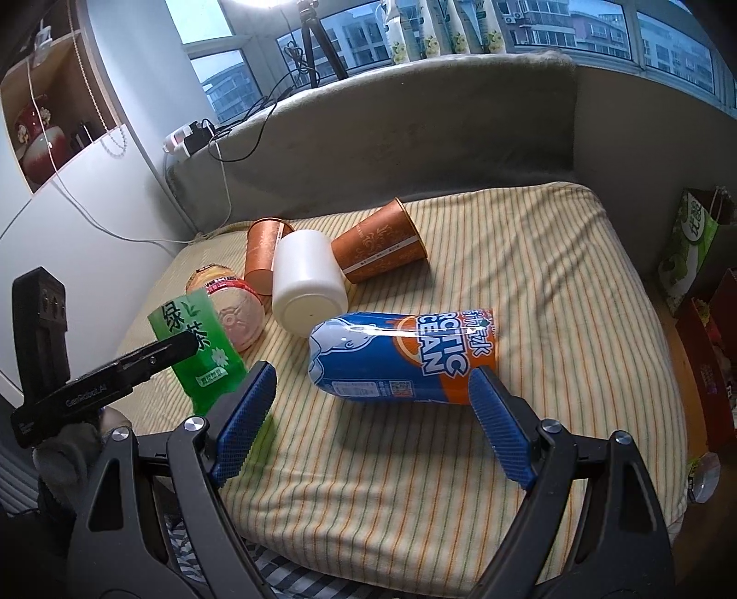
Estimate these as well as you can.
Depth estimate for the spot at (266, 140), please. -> 16.3in.
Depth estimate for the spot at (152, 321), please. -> 6.5in.
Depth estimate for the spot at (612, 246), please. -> 8.7in.
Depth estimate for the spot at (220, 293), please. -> 9.9in.
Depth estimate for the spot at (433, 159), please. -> 15.4in.
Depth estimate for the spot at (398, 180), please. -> 16.9in.
